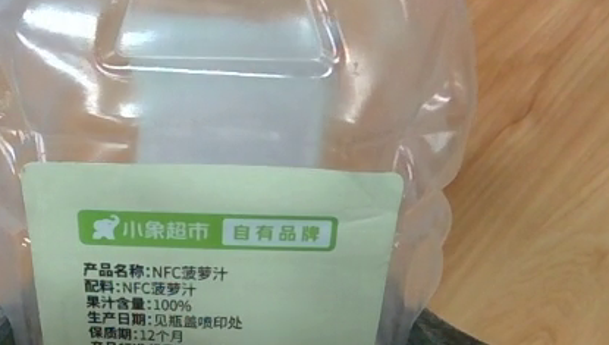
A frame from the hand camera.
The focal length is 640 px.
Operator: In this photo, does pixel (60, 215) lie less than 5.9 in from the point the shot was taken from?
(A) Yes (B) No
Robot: A
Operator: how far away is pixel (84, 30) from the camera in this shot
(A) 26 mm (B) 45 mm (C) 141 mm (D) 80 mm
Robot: D
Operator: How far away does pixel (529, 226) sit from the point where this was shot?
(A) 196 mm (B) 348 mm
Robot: B
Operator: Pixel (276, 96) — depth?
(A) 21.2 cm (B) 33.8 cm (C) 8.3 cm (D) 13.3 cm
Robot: C
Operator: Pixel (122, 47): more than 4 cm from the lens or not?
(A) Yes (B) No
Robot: A
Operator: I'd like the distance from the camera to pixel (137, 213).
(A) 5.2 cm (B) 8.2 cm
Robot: B
